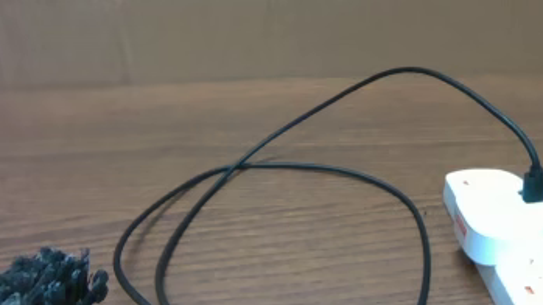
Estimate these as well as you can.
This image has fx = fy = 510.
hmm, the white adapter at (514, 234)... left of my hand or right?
right
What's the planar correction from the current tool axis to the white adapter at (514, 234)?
right by 10.8 cm, down by 13.3 cm
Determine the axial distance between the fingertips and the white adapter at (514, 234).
17.2 cm
